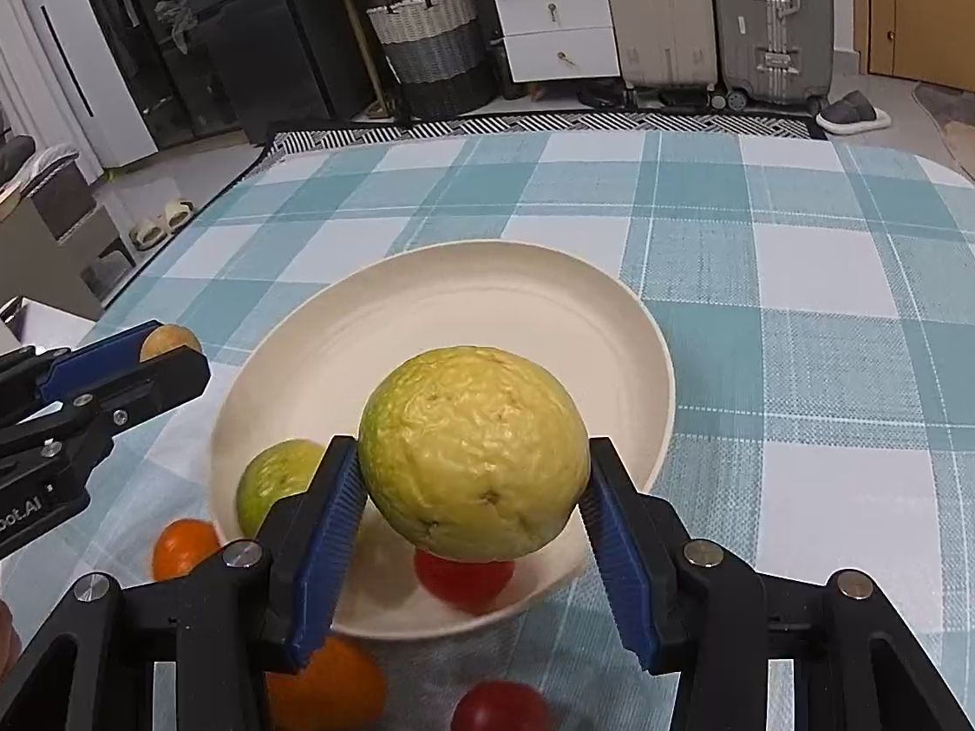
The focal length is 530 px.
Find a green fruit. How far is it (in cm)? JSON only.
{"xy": [284, 467], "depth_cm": 16.5}
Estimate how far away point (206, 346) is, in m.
0.320
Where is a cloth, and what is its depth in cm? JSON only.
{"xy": [881, 397], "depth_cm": 17.5}
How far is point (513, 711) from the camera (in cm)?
11.6
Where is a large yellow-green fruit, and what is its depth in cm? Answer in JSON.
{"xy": [472, 440], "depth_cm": 9.5}
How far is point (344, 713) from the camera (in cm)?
12.0
